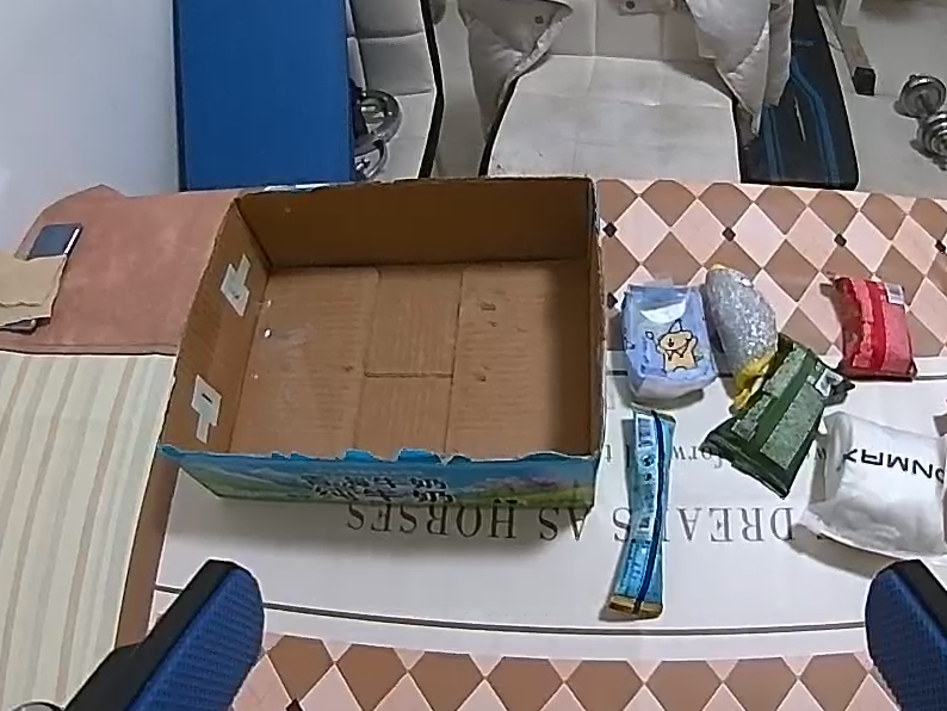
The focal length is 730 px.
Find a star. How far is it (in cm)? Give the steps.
Location: (663, 347)
Endpoints: (654, 283), (676, 406)
Apparent size = √((676 - 654)² + (406 - 283)²) = 125 px
Physical size ≈ 11.4 cm
Depth = focal length × physical size / apparent size = 730 × 11.4 / 125 = 66.6 cm
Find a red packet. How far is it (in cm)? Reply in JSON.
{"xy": [874, 325], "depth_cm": 62.6}
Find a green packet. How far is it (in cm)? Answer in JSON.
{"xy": [781, 418], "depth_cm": 58.6}
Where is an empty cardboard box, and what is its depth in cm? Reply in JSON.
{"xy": [394, 353], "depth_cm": 63.6}
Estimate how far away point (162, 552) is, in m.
0.545
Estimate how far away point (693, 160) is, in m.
1.159
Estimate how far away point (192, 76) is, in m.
1.044
